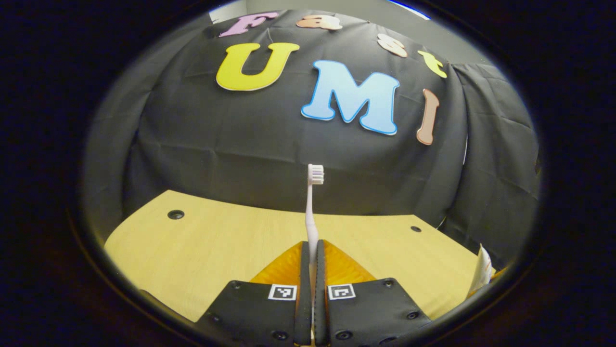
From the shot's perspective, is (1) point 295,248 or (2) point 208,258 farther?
(2) point 208,258

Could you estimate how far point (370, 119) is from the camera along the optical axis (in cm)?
50.6

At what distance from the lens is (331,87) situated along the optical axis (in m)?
0.447

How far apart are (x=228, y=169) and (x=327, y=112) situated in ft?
1.340

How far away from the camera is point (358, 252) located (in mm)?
342

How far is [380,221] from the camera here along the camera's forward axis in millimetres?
553

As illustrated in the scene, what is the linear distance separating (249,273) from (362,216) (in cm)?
49.3

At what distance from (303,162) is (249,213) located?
0.870 feet

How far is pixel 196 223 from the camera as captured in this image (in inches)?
12.27

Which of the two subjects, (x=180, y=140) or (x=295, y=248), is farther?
(x=180, y=140)

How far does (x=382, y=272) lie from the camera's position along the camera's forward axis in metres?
0.264

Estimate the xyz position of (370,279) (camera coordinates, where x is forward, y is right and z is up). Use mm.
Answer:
(70, 39, -72)

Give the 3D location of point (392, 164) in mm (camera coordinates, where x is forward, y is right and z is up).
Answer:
(582, 355, 64)

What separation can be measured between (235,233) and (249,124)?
38.0 centimetres

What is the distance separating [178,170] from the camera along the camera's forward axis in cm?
44.4

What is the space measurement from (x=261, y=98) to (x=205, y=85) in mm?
236

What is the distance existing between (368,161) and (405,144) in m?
0.210

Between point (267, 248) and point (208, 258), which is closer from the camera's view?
point (208, 258)

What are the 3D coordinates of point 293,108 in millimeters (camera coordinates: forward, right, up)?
(463, -52, 262)

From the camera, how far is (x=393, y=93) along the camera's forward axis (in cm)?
46.7

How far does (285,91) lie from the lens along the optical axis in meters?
0.437

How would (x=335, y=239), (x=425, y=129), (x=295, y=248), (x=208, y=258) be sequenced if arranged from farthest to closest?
(x=425, y=129) > (x=335, y=239) > (x=208, y=258) > (x=295, y=248)

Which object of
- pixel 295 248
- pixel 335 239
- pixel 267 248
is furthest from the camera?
pixel 335 239
